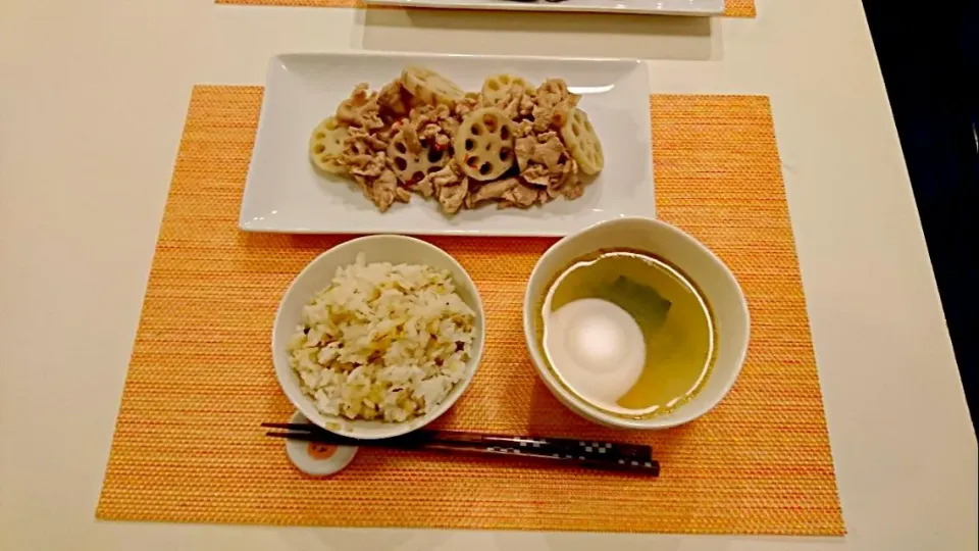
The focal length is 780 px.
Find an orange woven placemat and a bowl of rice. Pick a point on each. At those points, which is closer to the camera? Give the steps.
Orange woven placemat: pixel (240, 392), depth ≈ 48.4 cm
Bowl of rice: pixel (378, 337), depth ≈ 43.4 cm
Depths: 43.4 < 48.4
Answer: bowl of rice
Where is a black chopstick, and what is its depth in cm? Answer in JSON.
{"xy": [479, 450], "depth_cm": 46.2}
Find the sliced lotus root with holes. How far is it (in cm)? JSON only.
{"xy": [485, 144], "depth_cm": 52.0}
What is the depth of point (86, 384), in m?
0.488
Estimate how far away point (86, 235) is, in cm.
54.1
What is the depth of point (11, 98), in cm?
59.7
